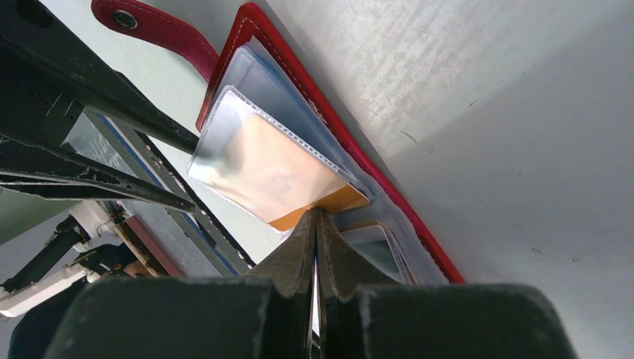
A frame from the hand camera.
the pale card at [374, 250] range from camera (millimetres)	125
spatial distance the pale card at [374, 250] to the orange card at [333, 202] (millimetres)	25
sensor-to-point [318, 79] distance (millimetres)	110
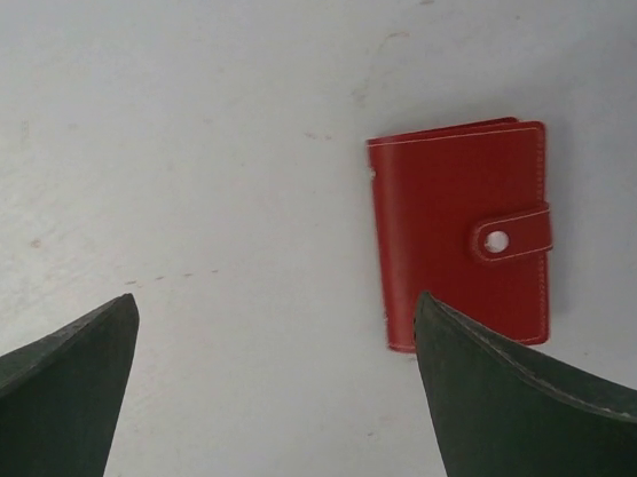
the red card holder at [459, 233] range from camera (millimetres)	233
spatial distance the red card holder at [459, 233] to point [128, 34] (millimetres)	187
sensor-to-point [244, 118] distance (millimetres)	245
